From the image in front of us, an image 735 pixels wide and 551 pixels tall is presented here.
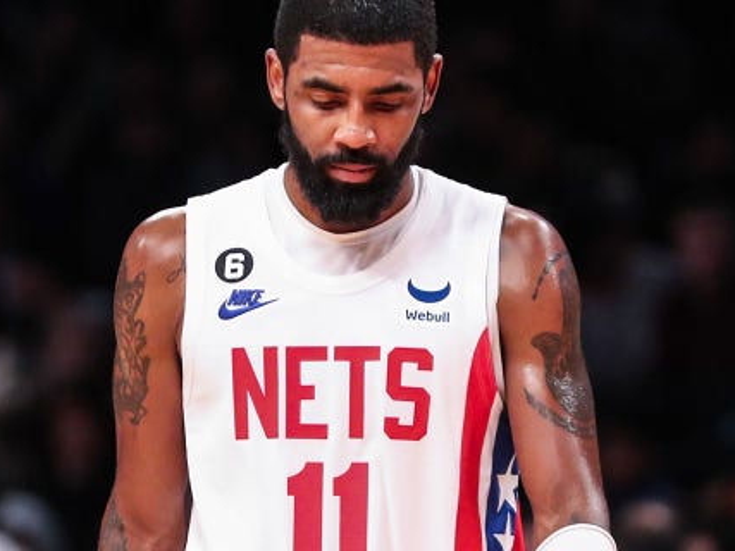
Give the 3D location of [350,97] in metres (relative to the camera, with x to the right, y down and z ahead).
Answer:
(-0.03, -0.33, 8.06)

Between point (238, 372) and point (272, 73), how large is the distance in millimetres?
586

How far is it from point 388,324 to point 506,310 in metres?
0.23

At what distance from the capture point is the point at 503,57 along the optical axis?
19563mm

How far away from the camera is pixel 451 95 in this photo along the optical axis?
19.5 m

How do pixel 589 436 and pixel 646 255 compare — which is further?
pixel 646 255

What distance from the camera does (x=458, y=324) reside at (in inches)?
328

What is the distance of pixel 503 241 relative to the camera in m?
8.53

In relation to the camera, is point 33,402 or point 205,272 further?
point 33,402

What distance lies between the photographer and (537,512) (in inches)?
319

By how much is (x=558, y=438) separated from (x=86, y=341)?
31.3ft

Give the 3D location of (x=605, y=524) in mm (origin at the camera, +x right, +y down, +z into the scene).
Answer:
(438, 458, 8024)

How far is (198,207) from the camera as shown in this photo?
346 inches

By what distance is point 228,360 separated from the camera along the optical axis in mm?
8414

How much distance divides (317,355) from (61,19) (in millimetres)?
12157

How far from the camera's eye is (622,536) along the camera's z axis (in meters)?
14.9

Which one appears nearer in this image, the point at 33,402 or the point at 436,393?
the point at 436,393

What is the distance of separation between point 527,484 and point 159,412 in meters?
0.80

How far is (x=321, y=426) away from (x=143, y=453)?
1.41 ft

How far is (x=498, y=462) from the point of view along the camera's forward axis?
27.8 feet

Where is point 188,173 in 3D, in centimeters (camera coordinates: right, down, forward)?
(-78, -44, 1884)
